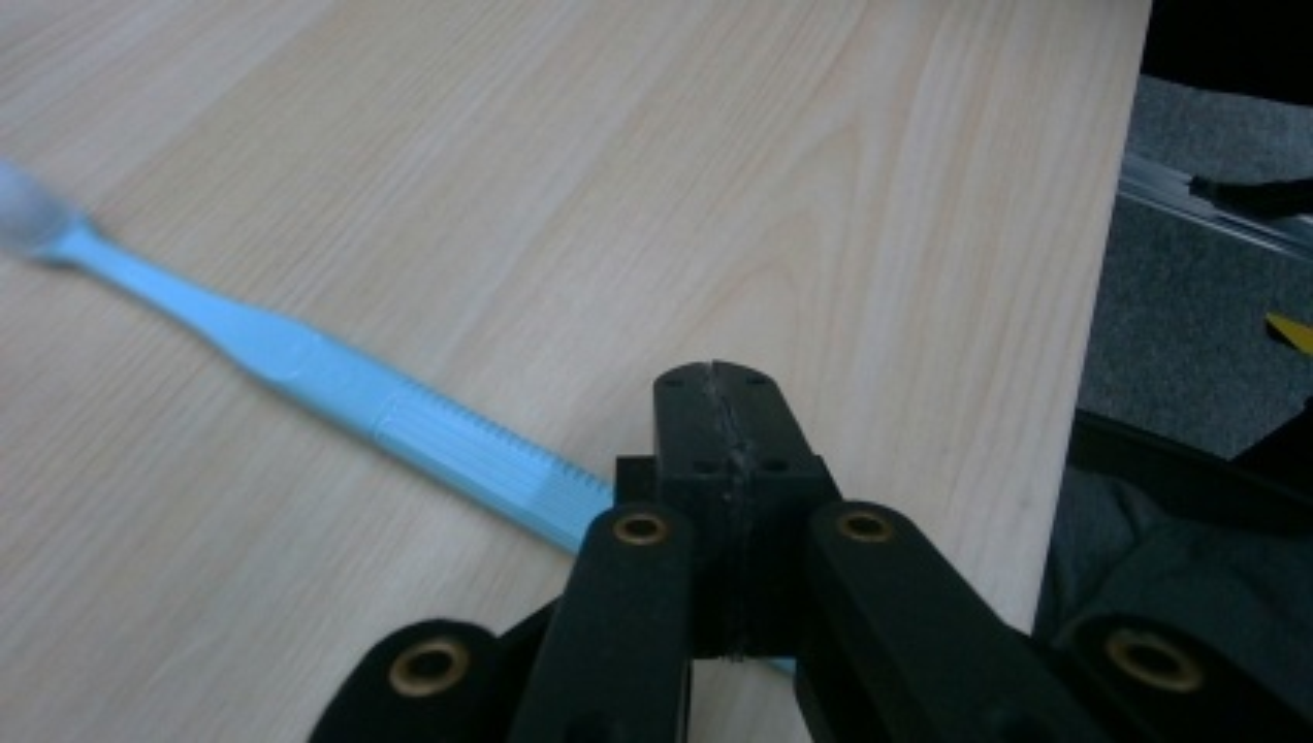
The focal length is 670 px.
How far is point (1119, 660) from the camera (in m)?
0.06
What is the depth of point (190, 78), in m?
0.15
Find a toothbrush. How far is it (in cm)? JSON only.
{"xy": [431, 431], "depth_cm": 11.3}
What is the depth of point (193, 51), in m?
0.15
